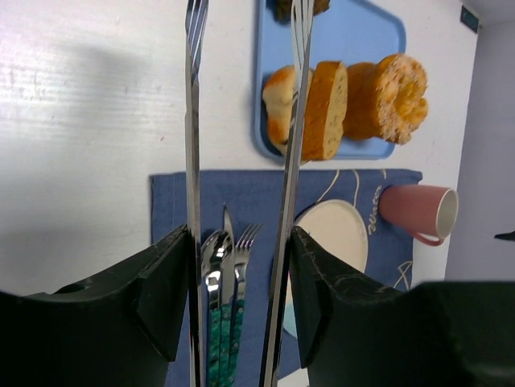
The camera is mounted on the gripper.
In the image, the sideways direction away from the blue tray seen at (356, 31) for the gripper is left.
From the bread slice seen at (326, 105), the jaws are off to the left as seen in the photo.
